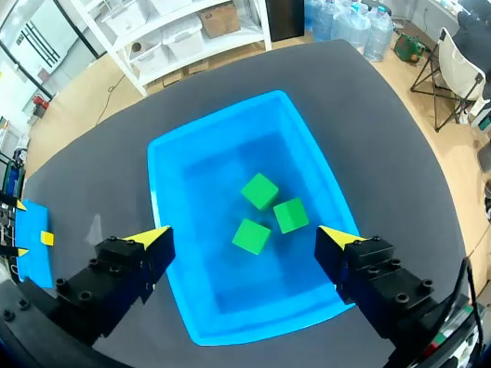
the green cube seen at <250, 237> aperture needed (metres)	0.030
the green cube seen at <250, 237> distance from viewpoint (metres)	0.186
